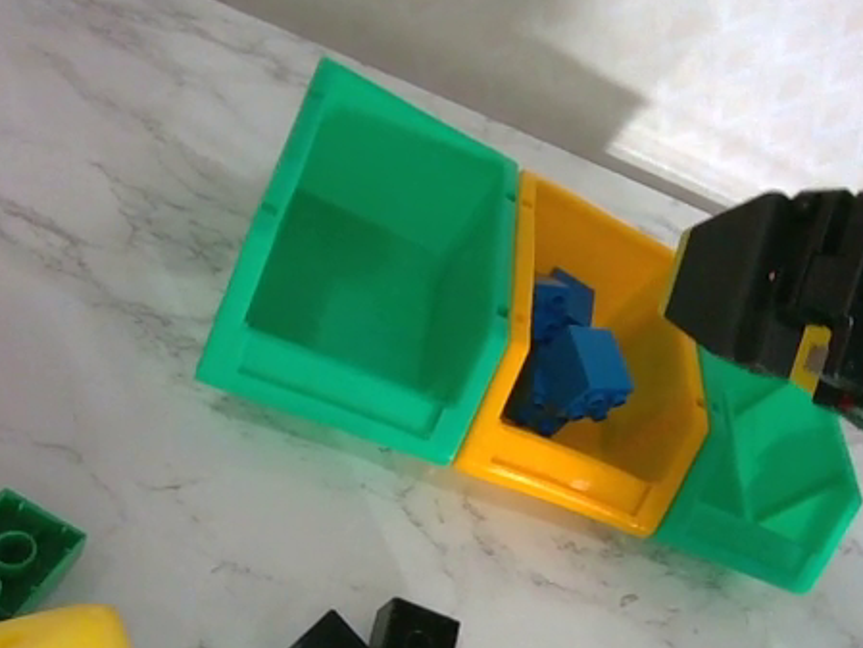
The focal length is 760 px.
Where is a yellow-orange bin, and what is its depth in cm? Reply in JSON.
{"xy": [616, 472], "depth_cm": 38.6}
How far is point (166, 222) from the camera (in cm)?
37.8
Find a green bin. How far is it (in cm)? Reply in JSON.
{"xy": [360, 324], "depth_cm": 40.9}
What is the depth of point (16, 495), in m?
0.26
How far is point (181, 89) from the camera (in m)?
0.43
